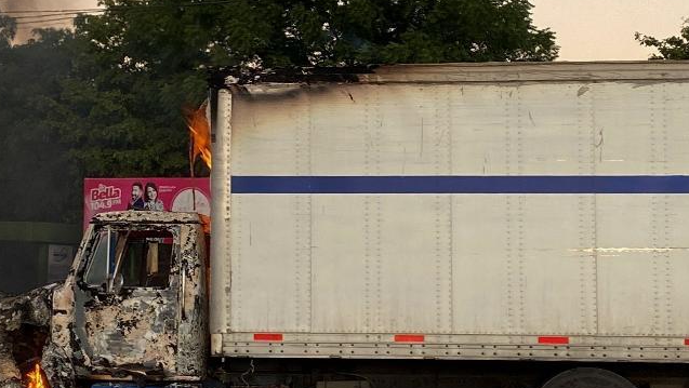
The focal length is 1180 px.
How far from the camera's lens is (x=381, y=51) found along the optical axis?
19.2 meters

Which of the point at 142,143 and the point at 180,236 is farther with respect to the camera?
the point at 142,143

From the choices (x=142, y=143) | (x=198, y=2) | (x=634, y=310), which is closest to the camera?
(x=634, y=310)

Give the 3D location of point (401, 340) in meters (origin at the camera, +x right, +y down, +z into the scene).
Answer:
(0.51, 1.32, 10.59)

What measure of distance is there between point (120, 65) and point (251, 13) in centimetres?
785

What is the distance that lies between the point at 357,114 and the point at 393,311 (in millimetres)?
1845

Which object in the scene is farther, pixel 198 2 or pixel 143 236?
pixel 198 2

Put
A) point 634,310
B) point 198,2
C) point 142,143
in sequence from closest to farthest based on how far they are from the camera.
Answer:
1. point 634,310
2. point 198,2
3. point 142,143

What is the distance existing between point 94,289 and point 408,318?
300cm

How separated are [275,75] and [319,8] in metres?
9.15

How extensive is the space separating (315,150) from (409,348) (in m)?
1.99

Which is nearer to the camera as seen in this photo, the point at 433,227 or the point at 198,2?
the point at 433,227

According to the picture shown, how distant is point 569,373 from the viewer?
1069 centimetres

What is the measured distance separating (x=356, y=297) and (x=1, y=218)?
20830 millimetres

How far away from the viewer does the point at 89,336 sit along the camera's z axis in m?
11.1

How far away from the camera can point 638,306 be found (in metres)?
10.4

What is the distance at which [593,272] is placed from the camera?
10498 mm

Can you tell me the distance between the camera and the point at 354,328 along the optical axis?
35.0 feet

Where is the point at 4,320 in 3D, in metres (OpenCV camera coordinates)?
(-3.31, 1.23, 11.57)

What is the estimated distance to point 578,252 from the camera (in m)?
10.5

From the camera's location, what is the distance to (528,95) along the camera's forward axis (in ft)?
35.4

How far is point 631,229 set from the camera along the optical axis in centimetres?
1053

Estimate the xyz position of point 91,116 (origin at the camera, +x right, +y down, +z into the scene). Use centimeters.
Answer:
(-558, -172, 2624)
